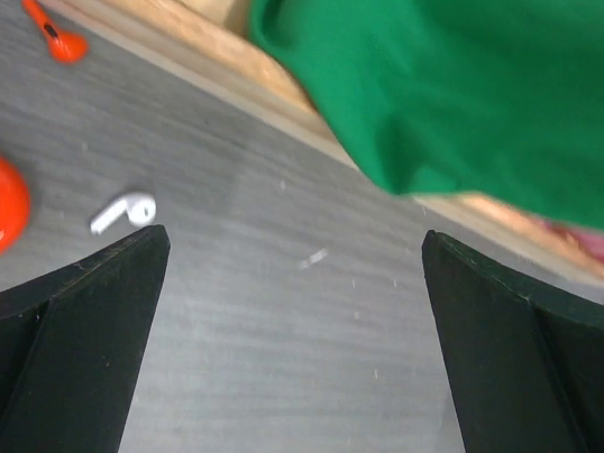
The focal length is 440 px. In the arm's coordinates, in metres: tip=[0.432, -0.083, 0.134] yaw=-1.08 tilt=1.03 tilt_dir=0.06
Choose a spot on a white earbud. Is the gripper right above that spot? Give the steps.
White earbud: at (138, 203)
Going straight down, the gripper lands at: (176, 218)
Offset right in the picture ≈ -0.023 m
Offset up in the picture ≈ 0.009 m
Picture right, in the arm's axes = (cos(yaw), sin(yaw)) = (cos(-1.08), sin(-1.08)) = (0.471, -0.882)
Picture up, in the arm's axes = (-sin(yaw), cos(yaw)) = (0.882, 0.471)
Move = offset right × picture right + offset up × picture up = -0.023 × (0.471, -0.882) + 0.009 × (0.882, 0.471) = (-0.003, 0.025) m
Target = tip + move = (0.432, -0.083) + (-0.003, 0.025) = (0.429, -0.058) m
Length of the move = √((-0.003)² + 0.025²) = 0.025 m
Lined up (within 0.02 m)? 0.025 ≥ 0.02, so no
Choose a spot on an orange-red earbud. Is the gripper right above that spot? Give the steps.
Orange-red earbud: at (66, 46)
Going straight down, the gripper lands at: (176, 218)
Offset right in the picture ≈ -0.058 m
Offset up in the picture ≈ 0.080 m
Picture right, in the arm's axes = (cos(yaw), sin(yaw)) = (cos(-1.08), sin(-1.08)) = (0.471, -0.882)
Picture up, in the arm's axes = (-sin(yaw), cos(yaw)) = (0.882, 0.471)
Move = offset right × picture right + offset up × picture up = -0.058 × (0.471, -0.882) + 0.080 × (0.882, 0.471) = (0.043, 0.089) m
Target = tip + move = (0.432, -0.083) + (0.043, 0.089) = (0.475, 0.006) m
Length of the move = √(0.043² + 0.089²) = 0.099 m
Lined up (within 0.02 m)? 0.099 ≥ 0.02, so no
